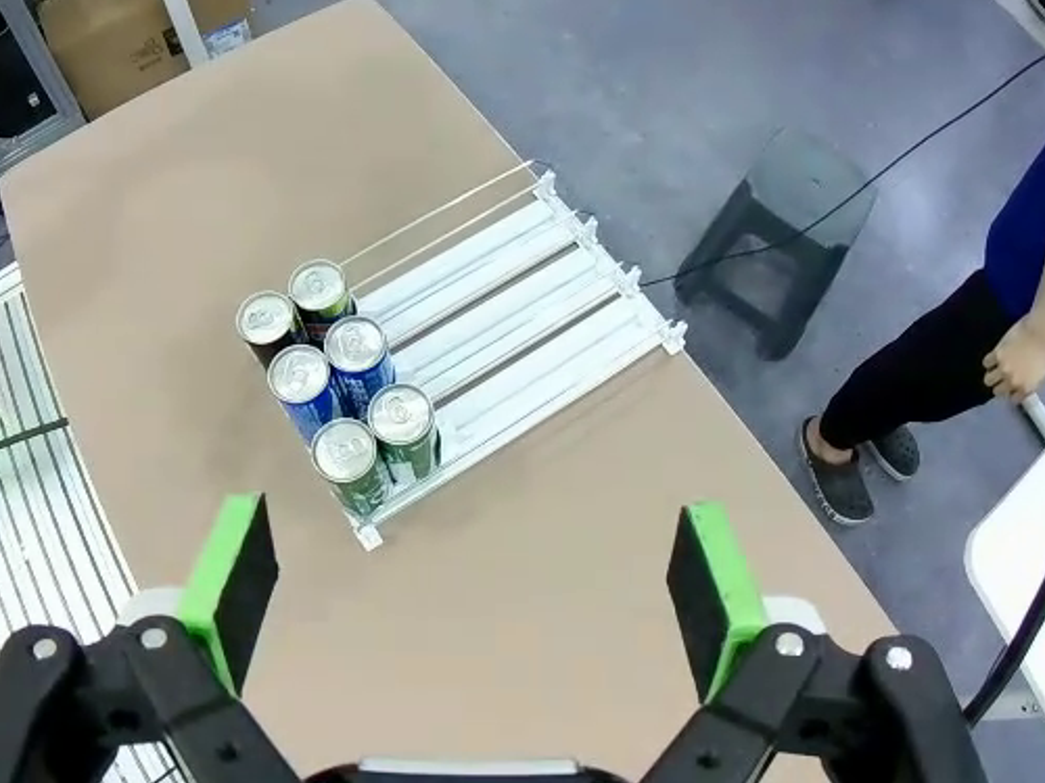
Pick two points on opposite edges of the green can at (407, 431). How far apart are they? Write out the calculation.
Actual size: about 4.9 cm
Edges: (377, 442), (436, 422)
Size in the image = sqrt((436 - 377)^2 + (442 - 422)^2) = 62 px
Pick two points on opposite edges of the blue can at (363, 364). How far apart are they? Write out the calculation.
Actual size: about 4.8 cm
Edges: (335, 374), (390, 355)
Size in the image = sqrt((390 - 335)^2 + (374 - 355)^2) = 58 px
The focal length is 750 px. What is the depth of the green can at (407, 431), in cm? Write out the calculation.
Depth = focal length * actual size / size in the image = 750 * 4.9 / 62 = 59.3 cm
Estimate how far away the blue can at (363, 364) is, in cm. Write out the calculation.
Depth = focal length * actual size / size in the image = 750 * 4.8 / 58 = 62.1 cm
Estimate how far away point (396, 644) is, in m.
0.63
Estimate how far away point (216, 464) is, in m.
0.71
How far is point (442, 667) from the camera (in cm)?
62.1
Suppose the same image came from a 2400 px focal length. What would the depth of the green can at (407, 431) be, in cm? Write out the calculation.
Depth = focal length * actual size / size in the image = 2400 * 4.9 / 62 = 189.7 cm
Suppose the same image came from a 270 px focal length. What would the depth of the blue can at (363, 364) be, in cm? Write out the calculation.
Depth = focal length * actual size / size in the image = 270 * 4.8 / 58 = 22.3 cm
